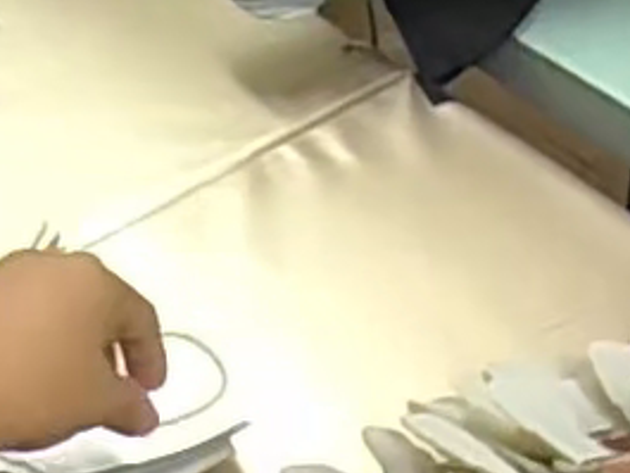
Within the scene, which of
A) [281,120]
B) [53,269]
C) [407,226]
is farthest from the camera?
[281,120]

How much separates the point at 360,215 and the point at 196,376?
0.170m

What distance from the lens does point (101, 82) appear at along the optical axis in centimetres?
83.0

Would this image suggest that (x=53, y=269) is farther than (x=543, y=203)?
No

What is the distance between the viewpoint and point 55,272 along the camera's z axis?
48.8 centimetres

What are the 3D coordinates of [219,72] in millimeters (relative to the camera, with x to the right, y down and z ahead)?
(-54, -94, 825)

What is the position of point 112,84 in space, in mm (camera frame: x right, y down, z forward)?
(-114, -86, 826)

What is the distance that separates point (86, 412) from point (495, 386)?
17.1 centimetres

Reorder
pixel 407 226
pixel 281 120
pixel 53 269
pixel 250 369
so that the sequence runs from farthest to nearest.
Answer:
pixel 281 120 > pixel 407 226 > pixel 250 369 > pixel 53 269

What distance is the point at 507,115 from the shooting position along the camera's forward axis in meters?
0.783

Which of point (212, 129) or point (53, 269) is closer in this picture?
point (53, 269)

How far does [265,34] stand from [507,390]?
354mm

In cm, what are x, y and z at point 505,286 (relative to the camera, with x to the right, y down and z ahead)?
(9.1, 2.4, 67.9)

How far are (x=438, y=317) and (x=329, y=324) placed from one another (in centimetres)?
5.2

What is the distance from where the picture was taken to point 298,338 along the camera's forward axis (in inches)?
26.19

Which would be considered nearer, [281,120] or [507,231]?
[507,231]

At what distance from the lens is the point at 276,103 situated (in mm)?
805

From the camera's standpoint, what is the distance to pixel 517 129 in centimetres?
78.0

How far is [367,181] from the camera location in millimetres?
749

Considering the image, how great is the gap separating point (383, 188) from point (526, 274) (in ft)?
0.326

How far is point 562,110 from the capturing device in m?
0.771

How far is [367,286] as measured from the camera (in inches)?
27.12

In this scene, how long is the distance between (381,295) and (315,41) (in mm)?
213
